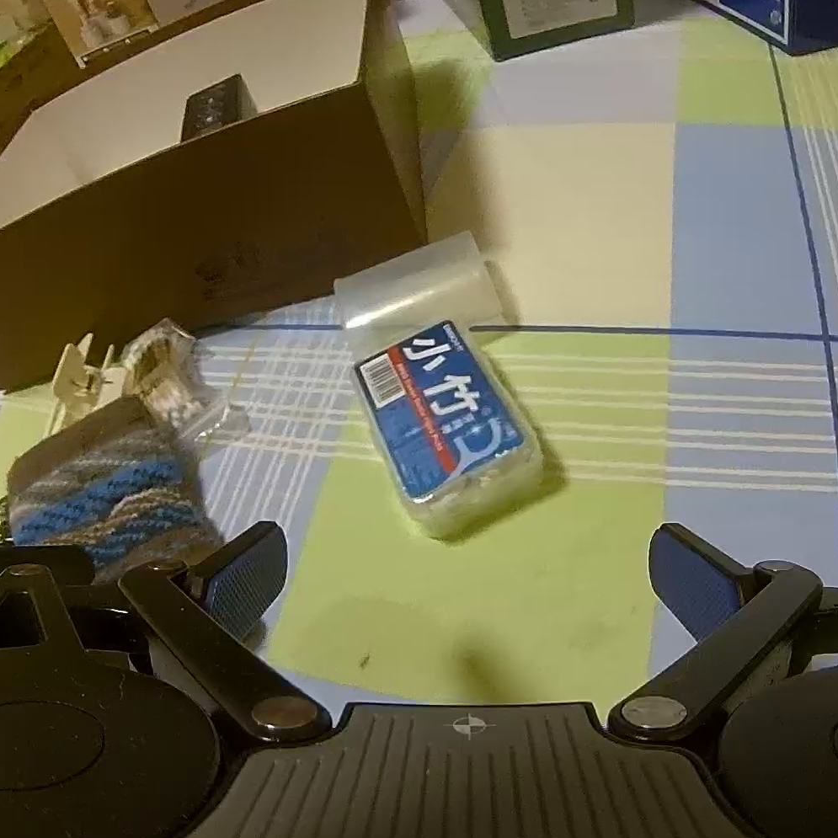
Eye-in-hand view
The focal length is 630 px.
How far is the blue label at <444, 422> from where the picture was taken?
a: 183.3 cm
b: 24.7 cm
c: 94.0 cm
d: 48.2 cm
b
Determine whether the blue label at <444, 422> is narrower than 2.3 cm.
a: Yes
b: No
b
